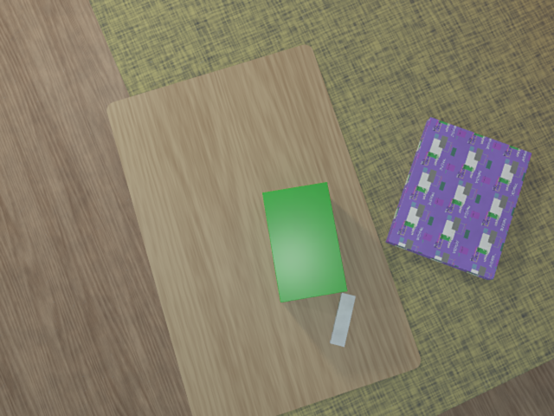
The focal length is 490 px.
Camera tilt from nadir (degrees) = 8
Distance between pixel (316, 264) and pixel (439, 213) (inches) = 10.1
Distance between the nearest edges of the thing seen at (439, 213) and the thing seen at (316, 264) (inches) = 3.8
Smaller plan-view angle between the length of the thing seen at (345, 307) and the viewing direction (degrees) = 13
